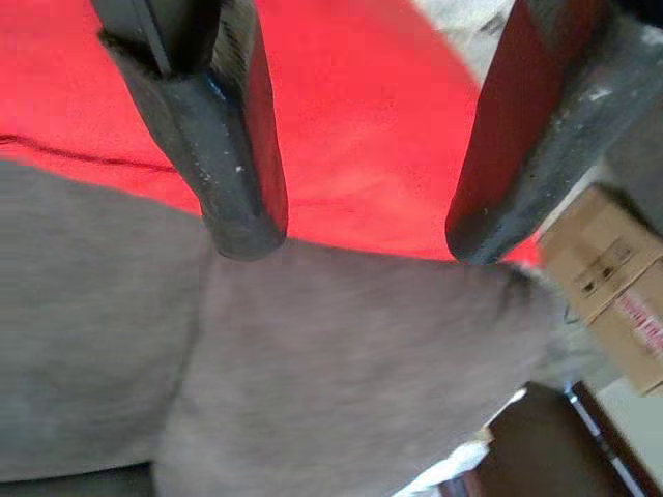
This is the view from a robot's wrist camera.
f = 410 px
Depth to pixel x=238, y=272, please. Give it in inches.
10.9
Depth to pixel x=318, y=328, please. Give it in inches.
10.2
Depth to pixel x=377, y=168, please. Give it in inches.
7.9
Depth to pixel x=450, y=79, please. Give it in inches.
8.6
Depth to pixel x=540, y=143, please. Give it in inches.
2.4
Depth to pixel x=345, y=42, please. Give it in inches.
7.5
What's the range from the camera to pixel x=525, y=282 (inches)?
11.0
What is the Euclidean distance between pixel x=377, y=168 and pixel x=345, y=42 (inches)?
2.4
